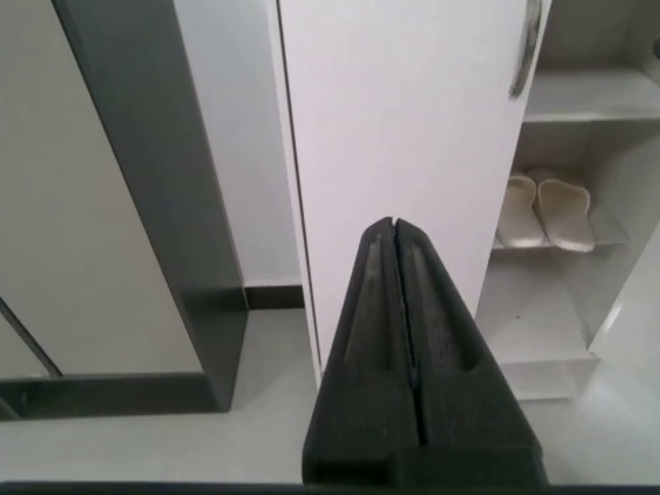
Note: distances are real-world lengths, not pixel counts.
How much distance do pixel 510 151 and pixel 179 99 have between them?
469 mm

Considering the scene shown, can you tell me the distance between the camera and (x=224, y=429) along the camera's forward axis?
80.4cm

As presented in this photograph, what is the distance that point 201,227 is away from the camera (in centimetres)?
73.5

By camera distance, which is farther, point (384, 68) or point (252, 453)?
point (252, 453)

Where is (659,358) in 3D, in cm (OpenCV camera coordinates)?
(48.6, 16.4, 61.6)

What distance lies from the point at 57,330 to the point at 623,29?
0.942m

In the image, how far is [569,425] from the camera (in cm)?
77.1

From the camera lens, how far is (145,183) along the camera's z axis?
0.549 meters

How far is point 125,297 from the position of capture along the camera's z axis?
0.628 meters

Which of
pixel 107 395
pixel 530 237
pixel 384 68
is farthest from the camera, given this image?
pixel 107 395

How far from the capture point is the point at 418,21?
1.345ft

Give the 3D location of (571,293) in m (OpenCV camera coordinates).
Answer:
(0.449, 0.086, 0.792)

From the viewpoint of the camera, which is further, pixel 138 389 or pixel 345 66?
pixel 138 389

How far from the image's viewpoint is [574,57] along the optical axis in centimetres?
64.4

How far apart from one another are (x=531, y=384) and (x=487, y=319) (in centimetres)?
15.3

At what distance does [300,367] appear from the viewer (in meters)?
0.896

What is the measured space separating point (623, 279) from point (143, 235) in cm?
66.4

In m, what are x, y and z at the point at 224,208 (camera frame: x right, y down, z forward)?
(-0.198, -0.074, 0.859)

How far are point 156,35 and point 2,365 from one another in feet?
1.842

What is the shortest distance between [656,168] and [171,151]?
657 mm

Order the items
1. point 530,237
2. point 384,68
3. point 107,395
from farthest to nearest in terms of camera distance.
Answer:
point 107,395 > point 530,237 > point 384,68

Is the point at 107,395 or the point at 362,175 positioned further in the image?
the point at 107,395

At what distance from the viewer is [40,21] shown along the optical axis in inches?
16.16
